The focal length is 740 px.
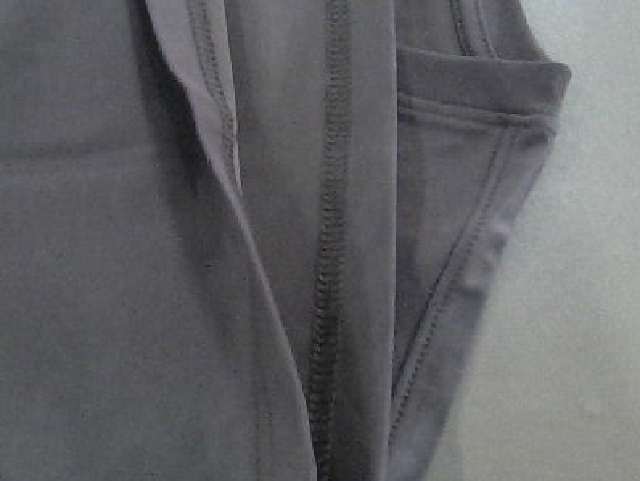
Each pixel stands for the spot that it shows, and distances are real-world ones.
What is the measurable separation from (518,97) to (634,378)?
89mm

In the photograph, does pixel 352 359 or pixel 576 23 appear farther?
pixel 576 23

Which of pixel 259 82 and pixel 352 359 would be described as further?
pixel 259 82

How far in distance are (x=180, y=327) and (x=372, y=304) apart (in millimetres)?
52

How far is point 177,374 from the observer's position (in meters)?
0.20

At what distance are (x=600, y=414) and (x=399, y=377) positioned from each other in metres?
0.05

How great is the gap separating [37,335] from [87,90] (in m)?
0.08

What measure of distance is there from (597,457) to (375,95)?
11.8 cm

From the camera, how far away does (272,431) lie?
181mm

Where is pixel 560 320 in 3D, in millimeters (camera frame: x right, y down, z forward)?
(65, 22, 205)

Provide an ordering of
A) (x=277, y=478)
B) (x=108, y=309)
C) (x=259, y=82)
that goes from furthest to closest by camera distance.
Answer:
(x=259, y=82) → (x=108, y=309) → (x=277, y=478)

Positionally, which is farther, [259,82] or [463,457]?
[259,82]

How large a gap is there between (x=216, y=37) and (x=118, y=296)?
8.7 cm

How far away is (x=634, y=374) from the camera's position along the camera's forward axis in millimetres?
201

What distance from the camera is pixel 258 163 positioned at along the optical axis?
21.8 cm

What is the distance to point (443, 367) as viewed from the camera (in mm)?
198

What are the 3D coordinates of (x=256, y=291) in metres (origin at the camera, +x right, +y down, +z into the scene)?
(-0.017, 0.014, 0.202)

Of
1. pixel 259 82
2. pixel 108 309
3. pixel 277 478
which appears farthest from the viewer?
pixel 259 82

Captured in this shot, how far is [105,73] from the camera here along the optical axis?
0.23 meters

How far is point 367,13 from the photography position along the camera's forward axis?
0.787 feet

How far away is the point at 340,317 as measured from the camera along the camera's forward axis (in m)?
0.20

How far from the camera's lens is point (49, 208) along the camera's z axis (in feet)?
0.69

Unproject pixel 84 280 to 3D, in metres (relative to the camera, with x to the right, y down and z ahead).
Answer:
(-0.066, 0.011, 0.205)
